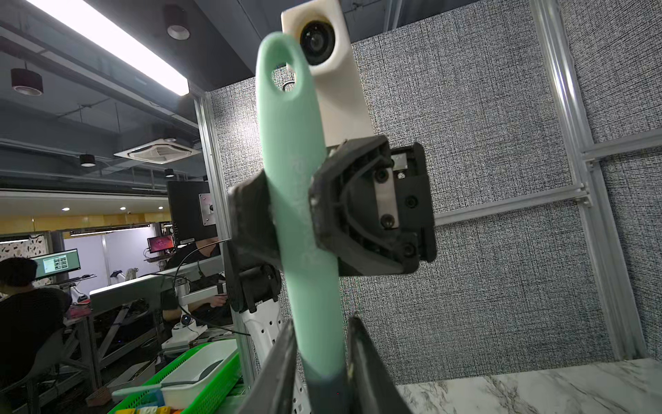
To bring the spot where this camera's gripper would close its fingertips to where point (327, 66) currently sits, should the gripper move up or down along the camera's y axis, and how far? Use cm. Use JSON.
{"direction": "up", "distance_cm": 11.5}

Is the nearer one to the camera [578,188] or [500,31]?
[578,188]

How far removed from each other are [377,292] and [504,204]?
435 millimetres

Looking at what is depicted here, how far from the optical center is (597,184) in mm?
599

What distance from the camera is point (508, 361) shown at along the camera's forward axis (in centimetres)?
66.2

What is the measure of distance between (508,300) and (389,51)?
78.2cm

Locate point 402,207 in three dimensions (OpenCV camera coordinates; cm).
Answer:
(4.1, 0.3, 11.7)

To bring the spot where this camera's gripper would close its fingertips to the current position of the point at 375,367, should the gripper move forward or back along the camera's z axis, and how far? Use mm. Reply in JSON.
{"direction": "back", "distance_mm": 28}

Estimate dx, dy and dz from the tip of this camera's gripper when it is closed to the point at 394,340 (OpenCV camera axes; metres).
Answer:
(0.222, 0.352, 0.622)

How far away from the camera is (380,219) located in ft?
0.374

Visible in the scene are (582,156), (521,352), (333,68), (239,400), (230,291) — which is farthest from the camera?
(239,400)

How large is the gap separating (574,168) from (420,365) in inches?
26.42

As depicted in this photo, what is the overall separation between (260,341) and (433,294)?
528mm

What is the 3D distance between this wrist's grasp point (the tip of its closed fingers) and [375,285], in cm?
68.5

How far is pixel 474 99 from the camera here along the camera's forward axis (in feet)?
2.243

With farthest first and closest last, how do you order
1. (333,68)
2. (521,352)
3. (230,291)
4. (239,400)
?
(239,400)
(521,352)
(230,291)
(333,68)

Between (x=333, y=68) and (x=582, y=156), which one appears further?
(x=582, y=156)

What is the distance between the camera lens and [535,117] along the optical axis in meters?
0.651

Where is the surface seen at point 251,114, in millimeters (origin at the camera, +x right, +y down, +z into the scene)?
(-246, -280, 801)

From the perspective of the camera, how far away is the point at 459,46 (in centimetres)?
69.5

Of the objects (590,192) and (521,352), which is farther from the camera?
(521,352)

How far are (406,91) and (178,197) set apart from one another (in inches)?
34.77

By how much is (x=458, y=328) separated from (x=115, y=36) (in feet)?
3.788

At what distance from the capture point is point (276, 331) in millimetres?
442

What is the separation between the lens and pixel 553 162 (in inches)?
25.22

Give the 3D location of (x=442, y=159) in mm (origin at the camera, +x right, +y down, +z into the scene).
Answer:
(361, -115, 695)

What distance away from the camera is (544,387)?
1.776ft
